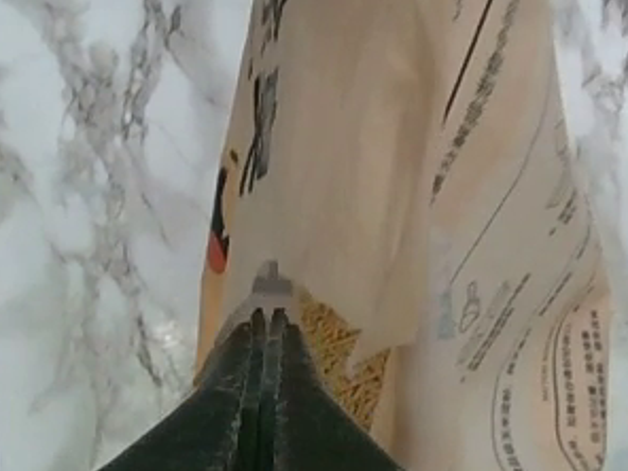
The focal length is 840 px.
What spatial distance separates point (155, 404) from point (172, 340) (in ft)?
0.085

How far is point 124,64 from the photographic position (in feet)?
1.270

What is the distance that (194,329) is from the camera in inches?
13.27

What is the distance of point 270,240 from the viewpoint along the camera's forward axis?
0.439 ft

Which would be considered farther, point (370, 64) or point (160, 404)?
point (160, 404)

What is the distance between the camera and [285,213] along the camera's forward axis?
0.132m

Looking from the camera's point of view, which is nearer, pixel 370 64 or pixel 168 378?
pixel 370 64

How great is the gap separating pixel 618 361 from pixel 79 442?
0.686 ft

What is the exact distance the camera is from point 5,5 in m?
0.410

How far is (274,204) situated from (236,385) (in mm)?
33

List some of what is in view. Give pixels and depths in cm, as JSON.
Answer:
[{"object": "bag", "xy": [406, 126], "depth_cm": 12.9}]

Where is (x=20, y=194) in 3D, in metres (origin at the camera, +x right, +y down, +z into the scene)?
(-0.132, -0.019, 0.372)

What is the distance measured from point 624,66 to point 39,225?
0.260m

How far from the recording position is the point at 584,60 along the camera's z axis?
35.2 cm

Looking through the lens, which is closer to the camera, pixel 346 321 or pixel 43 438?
pixel 346 321

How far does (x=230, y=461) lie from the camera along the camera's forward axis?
0.285 feet

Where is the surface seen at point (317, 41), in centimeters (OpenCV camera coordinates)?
(0.0, -3.1, 13.2)

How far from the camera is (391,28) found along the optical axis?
0.127 metres
